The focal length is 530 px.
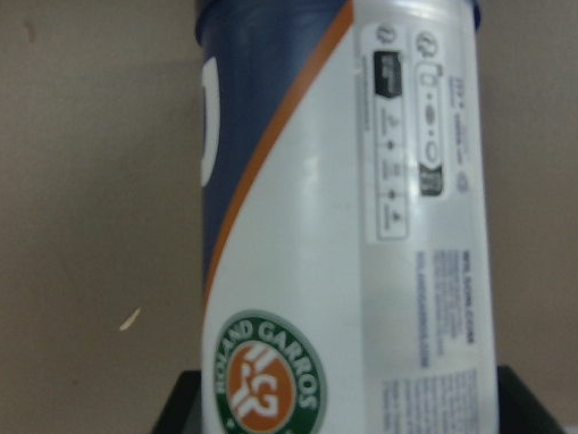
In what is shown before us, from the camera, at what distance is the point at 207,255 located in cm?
12.7

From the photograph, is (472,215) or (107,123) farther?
(107,123)

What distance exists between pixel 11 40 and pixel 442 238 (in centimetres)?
15.2

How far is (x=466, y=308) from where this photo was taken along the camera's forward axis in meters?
0.121

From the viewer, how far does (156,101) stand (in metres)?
0.180

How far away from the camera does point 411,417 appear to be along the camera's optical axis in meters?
0.115

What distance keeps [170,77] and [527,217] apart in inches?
5.47

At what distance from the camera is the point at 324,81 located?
11.0 cm

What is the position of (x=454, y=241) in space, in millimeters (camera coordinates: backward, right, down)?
(-119, 38, 6)

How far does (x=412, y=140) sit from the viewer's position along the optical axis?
11.3 centimetres

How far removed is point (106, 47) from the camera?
0.582ft

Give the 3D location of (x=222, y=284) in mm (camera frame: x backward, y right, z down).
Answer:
(-122, -15, 16)

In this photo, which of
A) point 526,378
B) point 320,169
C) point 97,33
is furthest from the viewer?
point 526,378

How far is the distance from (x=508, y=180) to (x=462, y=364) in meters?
0.097

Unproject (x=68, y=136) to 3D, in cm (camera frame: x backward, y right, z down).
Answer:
(-17.9, -7.4, -2.7)

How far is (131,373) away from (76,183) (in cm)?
6.9

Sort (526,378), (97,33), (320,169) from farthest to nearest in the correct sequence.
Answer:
(526,378)
(97,33)
(320,169)

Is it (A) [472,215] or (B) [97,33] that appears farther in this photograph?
(B) [97,33]

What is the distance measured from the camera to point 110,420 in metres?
0.189

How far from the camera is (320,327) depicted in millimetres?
113

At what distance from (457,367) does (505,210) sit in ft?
0.308

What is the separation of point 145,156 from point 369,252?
3.95 inches

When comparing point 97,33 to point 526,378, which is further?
point 526,378
